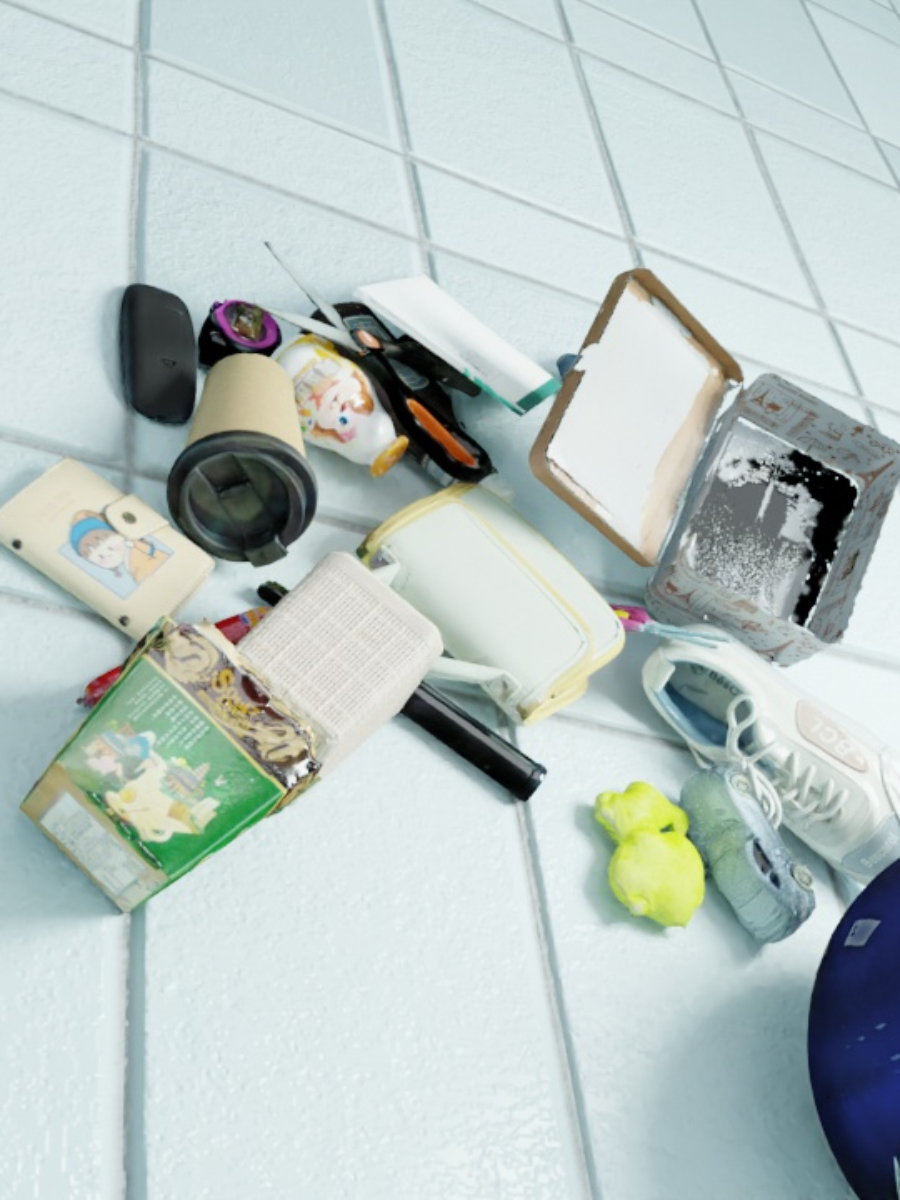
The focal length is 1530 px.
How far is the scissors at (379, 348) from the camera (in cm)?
106.9
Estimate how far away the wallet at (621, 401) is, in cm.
126.9
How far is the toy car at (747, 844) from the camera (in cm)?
98.1
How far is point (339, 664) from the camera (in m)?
0.829
